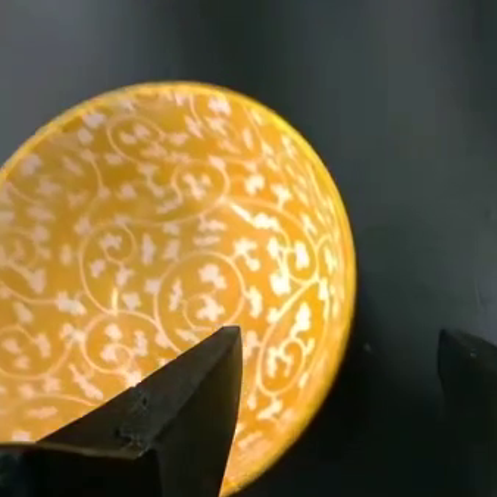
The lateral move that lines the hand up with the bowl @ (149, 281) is 6.5 cm left.
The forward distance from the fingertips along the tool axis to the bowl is 6.6 cm.
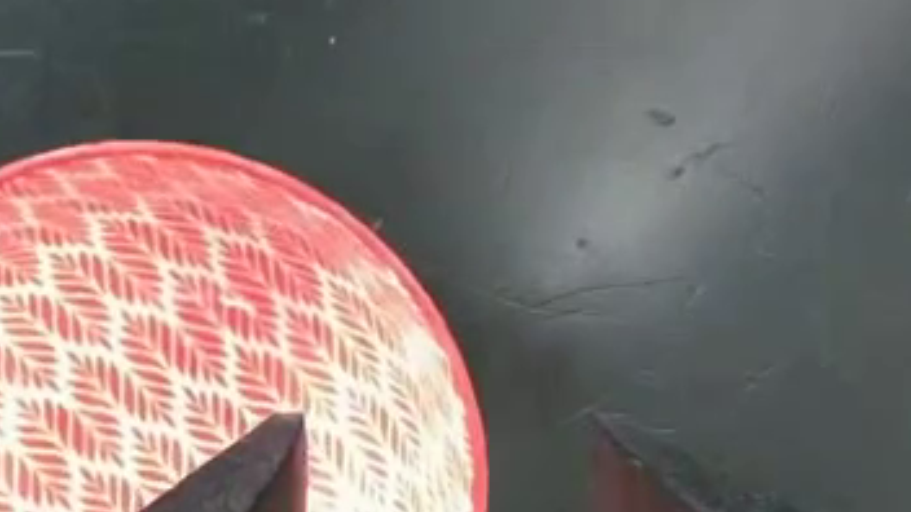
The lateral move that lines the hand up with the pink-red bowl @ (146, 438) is 6.1 cm left.
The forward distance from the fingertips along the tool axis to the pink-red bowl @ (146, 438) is 7.0 cm.
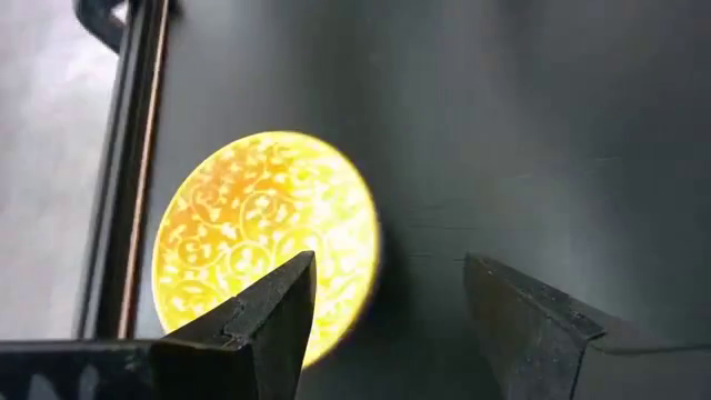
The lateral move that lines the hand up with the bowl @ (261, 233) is 7.0 cm left.
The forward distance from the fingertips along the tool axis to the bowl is 10.5 cm.
